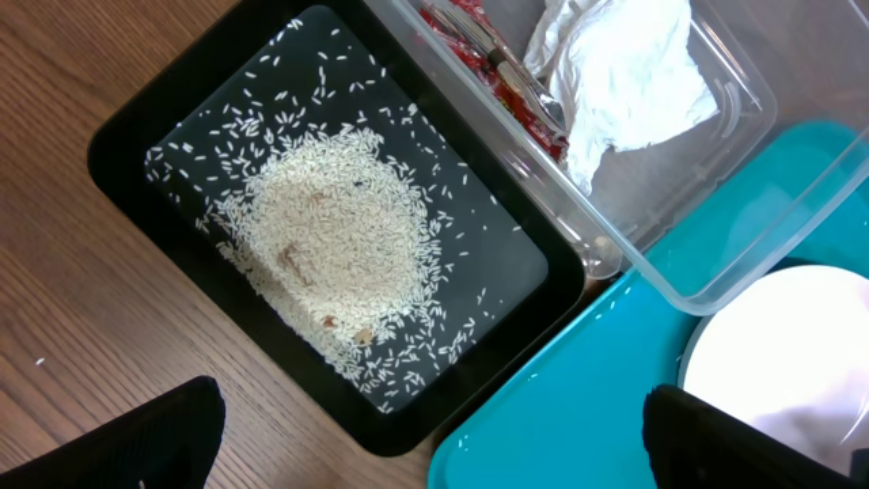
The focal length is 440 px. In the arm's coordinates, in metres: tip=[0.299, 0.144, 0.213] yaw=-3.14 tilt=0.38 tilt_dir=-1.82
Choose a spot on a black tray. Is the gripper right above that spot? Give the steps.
Black tray: at (164, 103)
Spot straight below the gripper: (403, 267)
Offset right in the picture ≈ -0.149 m
Offset up in the picture ≈ 0.105 m
Picture right, in the arm's axes = (cos(yaw), sin(yaw)) = (cos(-3.14), sin(-3.14)) = (-1.000, -0.002)
Picture up, in the arm's axes = (-sin(yaw), cos(yaw)) = (0.002, -1.000)
Move = offset right · picture right + offset up · picture up = -0.149 · (-1.000, -0.002) + 0.105 · (0.002, -1.000) = (0.149, -0.105) m
Target = tip + move = (0.299, 0.144) + (0.149, -0.105) = (0.448, 0.039) m
Length of the move = √(0.149² + (-0.105)²) = 0.182 m
Lined up (within 0.02 m)? 0.182 ≥ 0.02, so no
